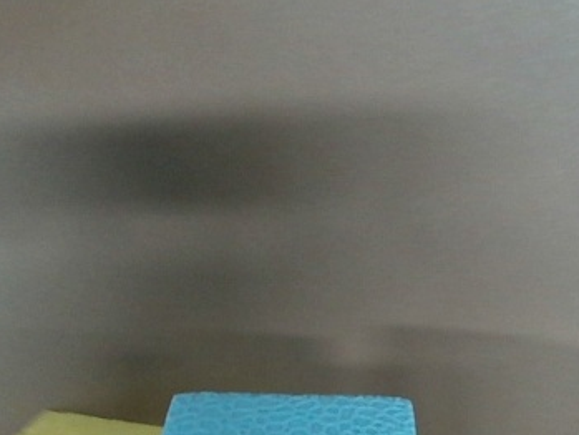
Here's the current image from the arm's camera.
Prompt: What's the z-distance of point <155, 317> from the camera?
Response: 23.8 cm

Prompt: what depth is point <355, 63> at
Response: 19.8 cm

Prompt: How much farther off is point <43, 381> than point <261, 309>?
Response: 3.4 cm

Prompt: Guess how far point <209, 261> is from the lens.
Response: 22.6 cm

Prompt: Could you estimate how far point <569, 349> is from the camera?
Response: 19.8 cm

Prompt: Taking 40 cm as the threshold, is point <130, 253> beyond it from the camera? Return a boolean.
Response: false

